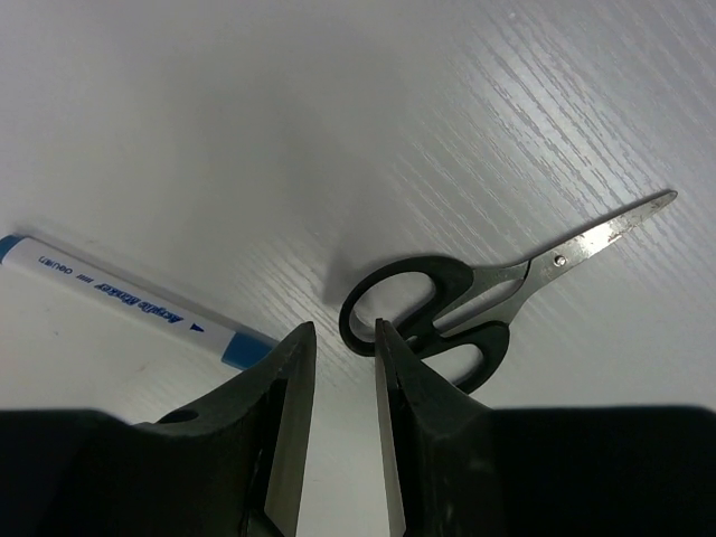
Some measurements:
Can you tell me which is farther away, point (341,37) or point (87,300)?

Point (87,300)

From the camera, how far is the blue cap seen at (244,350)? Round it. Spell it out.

Sixteen centimetres

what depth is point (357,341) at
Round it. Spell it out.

Sixteen centimetres

